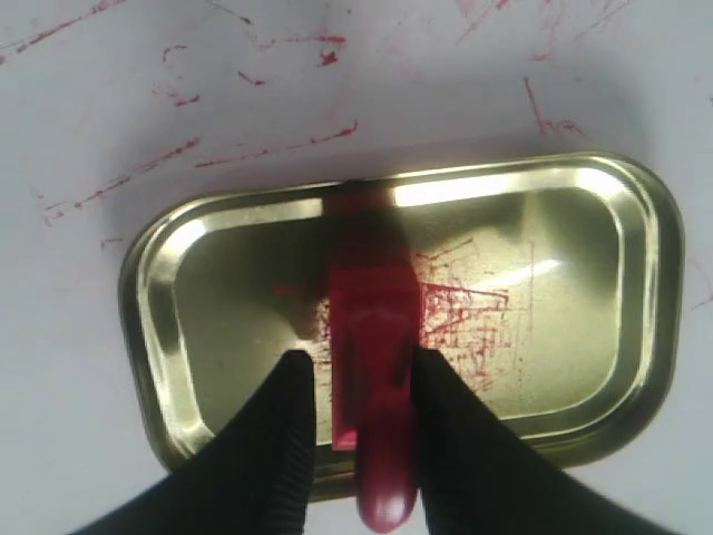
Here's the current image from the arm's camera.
In your own frame, how far and which ways do you need to move to touch the red stamp at x=372, y=322 in m? Answer: right 0.002 m / up 0.014 m / forward 0.003 m
